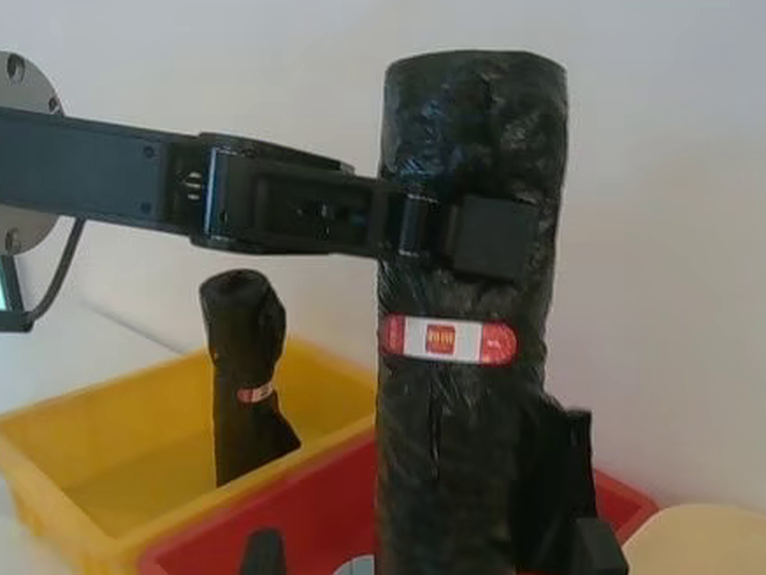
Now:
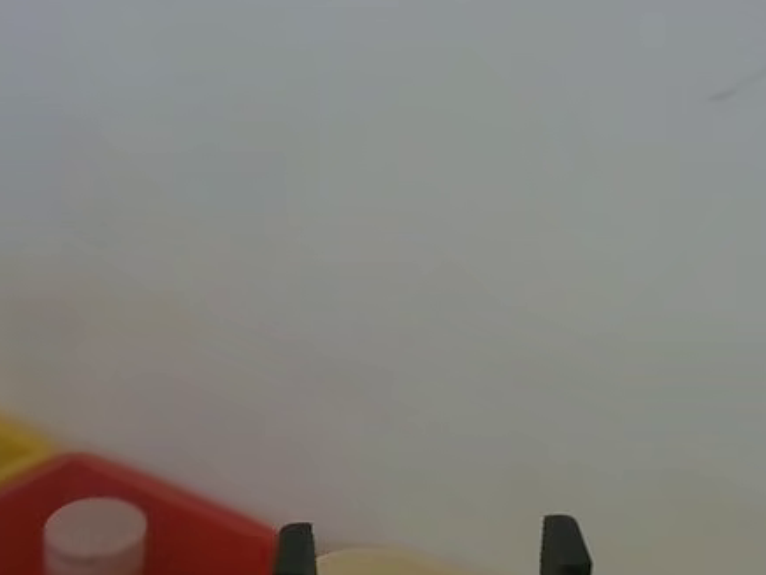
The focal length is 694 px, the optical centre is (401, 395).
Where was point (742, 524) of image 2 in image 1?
out of view
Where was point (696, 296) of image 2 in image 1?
out of view
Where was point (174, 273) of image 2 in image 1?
hidden
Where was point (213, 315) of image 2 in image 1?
[571, 277]
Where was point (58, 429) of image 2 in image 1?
hidden
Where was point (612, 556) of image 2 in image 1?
out of view
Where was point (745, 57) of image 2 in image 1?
out of view
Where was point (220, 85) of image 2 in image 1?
[593, 54]
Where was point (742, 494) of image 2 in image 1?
out of view
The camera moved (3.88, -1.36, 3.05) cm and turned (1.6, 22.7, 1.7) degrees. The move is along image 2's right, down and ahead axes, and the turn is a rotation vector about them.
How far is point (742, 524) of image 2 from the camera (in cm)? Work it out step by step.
Match in image 1: out of view, so can't triangulate
Depth ≈ 34.2 cm
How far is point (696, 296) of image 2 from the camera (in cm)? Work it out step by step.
Match in image 1: out of view, so can't triangulate
Depth ≈ 31.2 cm
